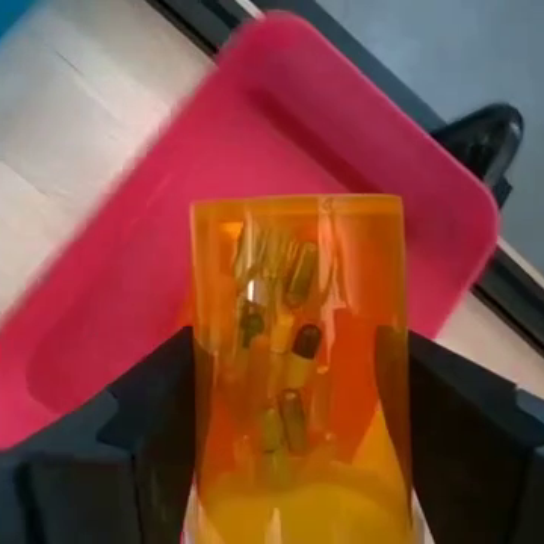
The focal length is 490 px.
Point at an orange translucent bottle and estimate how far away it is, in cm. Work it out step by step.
Position in the image: (298, 256)
Edge pixels: (197, 369), (405, 369)
Size in pixels = 405 - 197 = 208 px
True size ≈ 3.6 cm
Depth = focal length * true size / size in pixels = 490 * 3.6 / 208 = 8.5 cm
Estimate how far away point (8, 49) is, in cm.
21.8
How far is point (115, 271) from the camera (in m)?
0.221
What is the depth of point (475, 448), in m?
0.067
